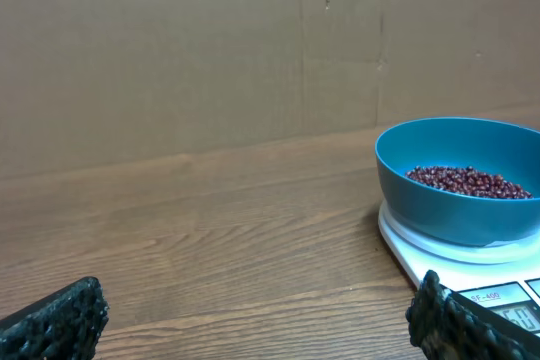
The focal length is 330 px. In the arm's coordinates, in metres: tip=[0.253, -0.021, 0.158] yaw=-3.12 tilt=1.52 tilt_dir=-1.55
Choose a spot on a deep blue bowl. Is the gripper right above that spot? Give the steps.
Deep blue bowl: at (506, 149)
Spot straight below the gripper: below the image
Offset right in the image ≈ 0.253 m
Offset up in the image ≈ 0.249 m
Image right, in the arm's axes = (cos(yaw), sin(yaw)) = (cos(-3.12), sin(-3.12)) = (-1.000, -0.022)
Image up, in the arm's axes = (-sin(yaw), cos(yaw)) = (0.022, -1.000)
Move = offset right × image right + offset up × image up = 0.253 × (-1.000, -0.022) + 0.249 × (0.022, -1.000) = (-0.248, -0.255) m
Target = tip + move = (0.253, -0.021) + (-0.248, -0.255) = (0.005, -0.276) m
Length of the move = √((-0.248)² + (-0.255)²) = 0.356 m
Lined up (within 0.02 m)? 0.356 ≥ 0.02, so no
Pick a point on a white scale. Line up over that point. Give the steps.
White scale: at (519, 276)
Spot straight below the gripper: below the image
Offset right in the image ≈ 0.205 m
Offset up in the image ≈ 0.130 m
Image right, in the arm's axes = (cos(yaw), sin(yaw)) = (cos(-3.12), sin(-3.12)) = (-1.000, -0.022)
Image up, in the arm's axes = (-sin(yaw), cos(yaw)) = (0.022, -1.000)
Move = offset right × image right + offset up × image up = 0.205 × (-1.000, -0.022) + 0.130 × (0.022, -1.000) = (-0.202, -0.135) m
Target = tip + move = (0.253, -0.021) + (-0.202, -0.135) = (0.051, -0.156) m
Length of the move = √((-0.202)² + (-0.135)²) = 0.243 m
Lined up already (within 0.02 m)? 0.243 ≥ 0.02, so no
